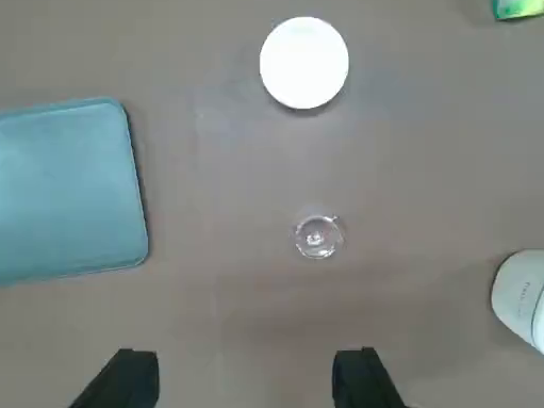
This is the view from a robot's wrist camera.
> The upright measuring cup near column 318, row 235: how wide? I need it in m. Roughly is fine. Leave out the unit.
0.07
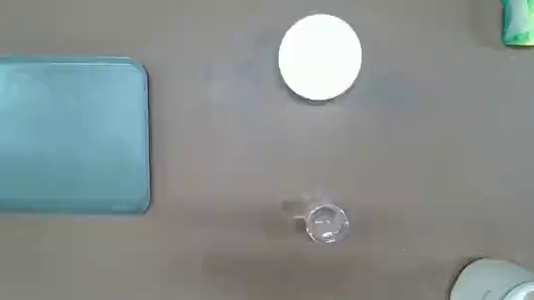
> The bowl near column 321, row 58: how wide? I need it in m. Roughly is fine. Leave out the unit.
0.12
